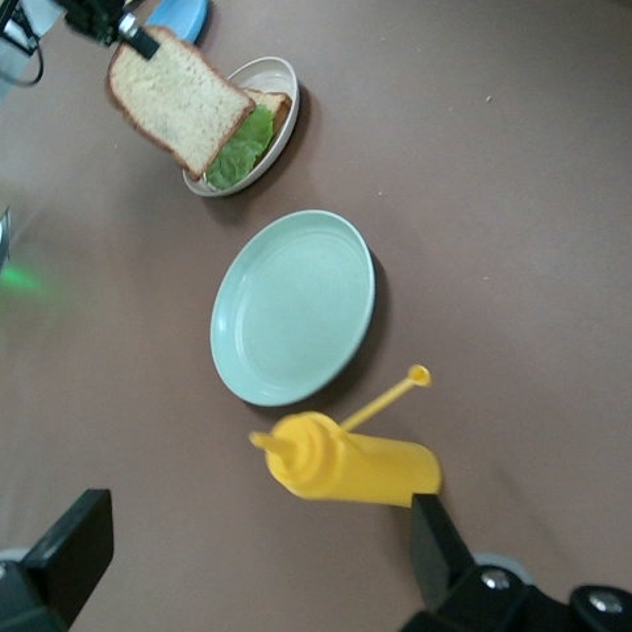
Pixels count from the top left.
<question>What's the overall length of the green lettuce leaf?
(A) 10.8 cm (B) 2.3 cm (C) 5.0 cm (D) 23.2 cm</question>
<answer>A</answer>
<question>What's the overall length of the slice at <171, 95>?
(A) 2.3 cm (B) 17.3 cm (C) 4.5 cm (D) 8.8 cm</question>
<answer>B</answer>
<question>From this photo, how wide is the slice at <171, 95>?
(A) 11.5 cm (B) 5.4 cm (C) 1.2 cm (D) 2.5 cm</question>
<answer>A</answer>
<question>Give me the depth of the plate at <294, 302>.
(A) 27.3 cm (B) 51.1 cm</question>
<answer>B</answer>
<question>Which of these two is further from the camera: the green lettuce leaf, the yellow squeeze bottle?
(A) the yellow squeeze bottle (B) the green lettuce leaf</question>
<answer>B</answer>
